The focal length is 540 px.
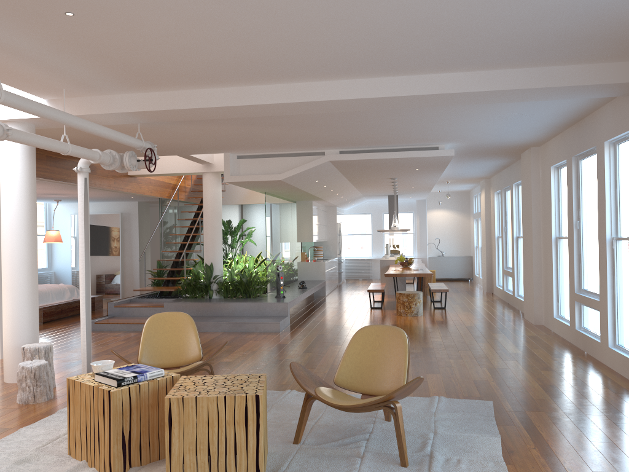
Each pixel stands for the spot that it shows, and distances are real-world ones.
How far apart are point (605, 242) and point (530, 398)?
6.78 ft

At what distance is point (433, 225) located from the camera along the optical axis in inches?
669

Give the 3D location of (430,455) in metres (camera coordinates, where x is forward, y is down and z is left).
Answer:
(3.45, 1.39, -0.73)

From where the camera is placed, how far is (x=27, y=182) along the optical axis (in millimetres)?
5538

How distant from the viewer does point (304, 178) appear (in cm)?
879

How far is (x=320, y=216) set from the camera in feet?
46.5

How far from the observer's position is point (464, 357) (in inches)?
245

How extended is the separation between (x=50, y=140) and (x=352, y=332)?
488 centimetres

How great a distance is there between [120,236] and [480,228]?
30.9 feet

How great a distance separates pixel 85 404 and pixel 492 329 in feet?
20.0

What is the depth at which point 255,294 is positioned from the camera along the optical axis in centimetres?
933

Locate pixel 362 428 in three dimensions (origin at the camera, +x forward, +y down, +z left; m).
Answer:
(3.93, 1.39, -0.34)

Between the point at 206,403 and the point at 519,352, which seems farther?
the point at 519,352

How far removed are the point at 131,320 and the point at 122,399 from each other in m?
5.72

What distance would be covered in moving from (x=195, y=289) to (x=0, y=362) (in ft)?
11.8

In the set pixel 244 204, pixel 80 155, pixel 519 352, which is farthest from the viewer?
pixel 244 204

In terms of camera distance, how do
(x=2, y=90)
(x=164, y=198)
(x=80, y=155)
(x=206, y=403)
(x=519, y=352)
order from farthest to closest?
1. (x=164, y=198)
2. (x=519, y=352)
3. (x=80, y=155)
4. (x=2, y=90)
5. (x=206, y=403)

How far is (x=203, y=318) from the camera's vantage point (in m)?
8.59

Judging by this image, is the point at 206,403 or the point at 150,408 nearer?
the point at 206,403

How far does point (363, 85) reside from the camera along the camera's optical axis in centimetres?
483

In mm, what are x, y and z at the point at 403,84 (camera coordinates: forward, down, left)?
(4770, -1326, -777)

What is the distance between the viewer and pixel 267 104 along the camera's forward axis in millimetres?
4995

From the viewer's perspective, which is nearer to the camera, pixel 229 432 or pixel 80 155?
pixel 229 432
